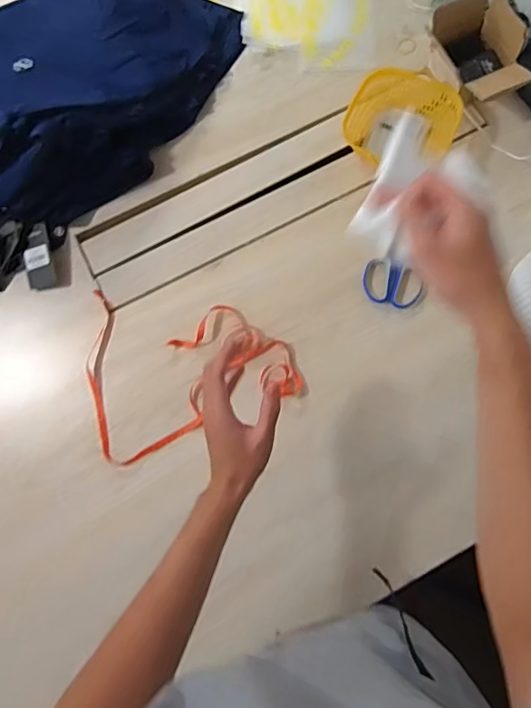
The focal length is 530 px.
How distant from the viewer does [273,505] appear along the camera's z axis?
757 millimetres

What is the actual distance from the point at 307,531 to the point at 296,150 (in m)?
0.58

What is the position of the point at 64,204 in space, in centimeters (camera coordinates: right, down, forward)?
(-30.9, -23.6, 81.3)

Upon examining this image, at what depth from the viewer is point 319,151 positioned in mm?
830

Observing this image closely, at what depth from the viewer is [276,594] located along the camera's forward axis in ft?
2.37

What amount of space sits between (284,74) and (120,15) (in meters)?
0.28

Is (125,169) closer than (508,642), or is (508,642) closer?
(508,642)

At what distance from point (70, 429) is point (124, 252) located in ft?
0.91

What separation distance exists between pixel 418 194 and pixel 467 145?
1.705 feet

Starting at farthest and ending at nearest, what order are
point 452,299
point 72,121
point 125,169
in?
point 125,169 > point 72,121 > point 452,299

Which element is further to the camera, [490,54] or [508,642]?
[490,54]

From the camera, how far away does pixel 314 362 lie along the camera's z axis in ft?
2.59

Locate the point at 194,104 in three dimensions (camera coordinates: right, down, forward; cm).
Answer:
(-11.8, -41.9, 83.9)

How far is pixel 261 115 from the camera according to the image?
860 mm

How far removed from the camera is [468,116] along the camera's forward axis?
2.668 ft

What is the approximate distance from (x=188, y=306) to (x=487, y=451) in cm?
51.9

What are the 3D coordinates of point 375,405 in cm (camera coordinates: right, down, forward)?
(15.9, 6.9, 75.5)

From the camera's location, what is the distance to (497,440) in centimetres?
40.1

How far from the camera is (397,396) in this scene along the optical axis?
0.75 meters

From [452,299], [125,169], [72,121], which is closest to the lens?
[452,299]

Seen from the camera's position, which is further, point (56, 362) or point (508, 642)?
point (56, 362)

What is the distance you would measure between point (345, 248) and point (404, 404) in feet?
0.83

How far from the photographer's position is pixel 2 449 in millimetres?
816
